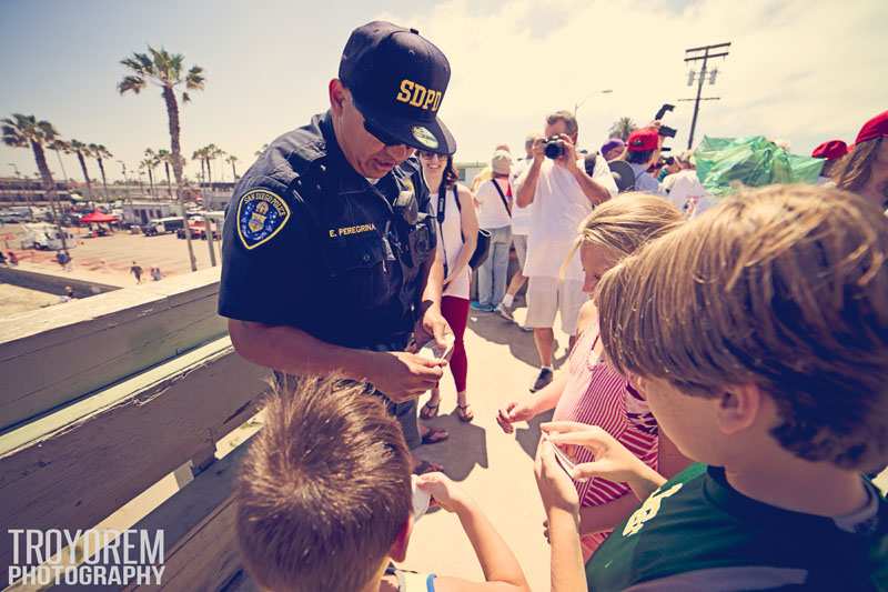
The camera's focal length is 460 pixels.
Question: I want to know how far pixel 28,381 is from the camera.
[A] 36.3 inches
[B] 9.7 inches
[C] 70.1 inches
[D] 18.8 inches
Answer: [A]

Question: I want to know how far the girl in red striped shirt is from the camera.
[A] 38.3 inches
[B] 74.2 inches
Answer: [A]

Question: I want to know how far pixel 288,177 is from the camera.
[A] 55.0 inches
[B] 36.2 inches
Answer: [B]

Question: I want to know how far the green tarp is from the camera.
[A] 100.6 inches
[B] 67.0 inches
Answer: [A]

